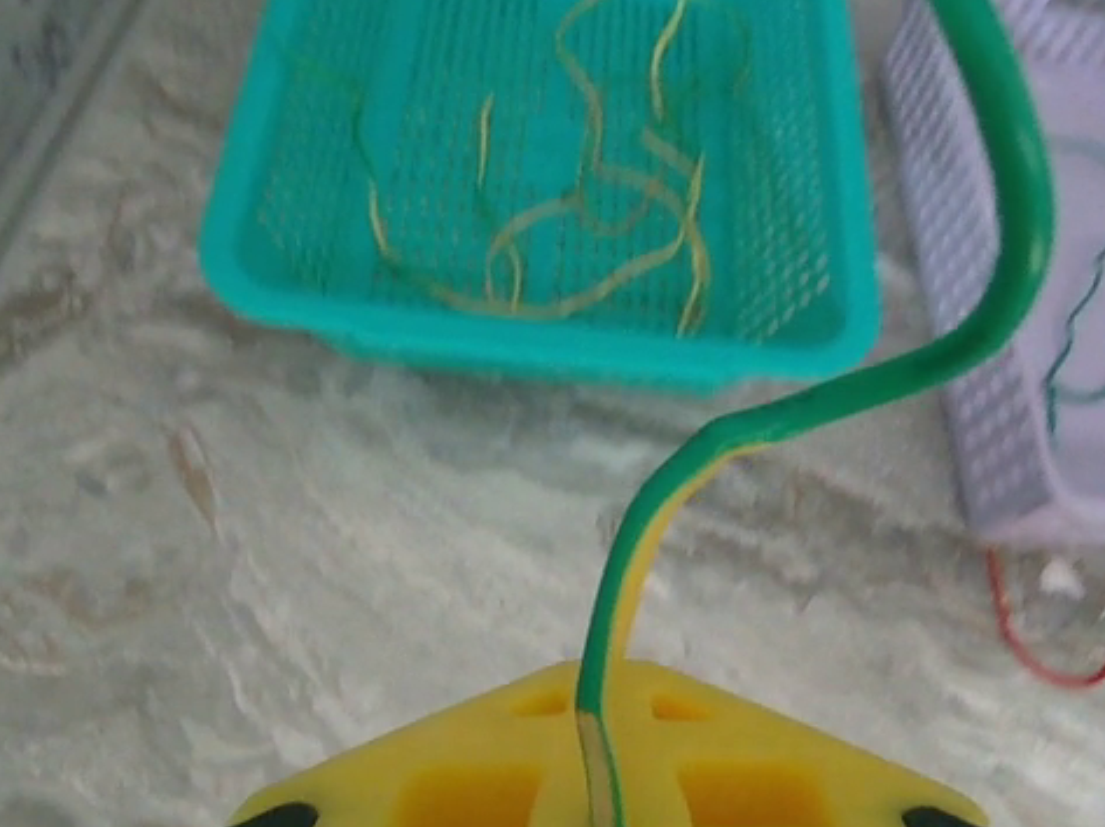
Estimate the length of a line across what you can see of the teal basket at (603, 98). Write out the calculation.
Actual size ≈ 26.5 cm
Endpoints: (241, 98), (856, 98)
Apparent size = 856 − 241 = 615 px
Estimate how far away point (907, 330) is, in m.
0.489
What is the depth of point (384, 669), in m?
0.379
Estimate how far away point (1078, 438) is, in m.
0.473
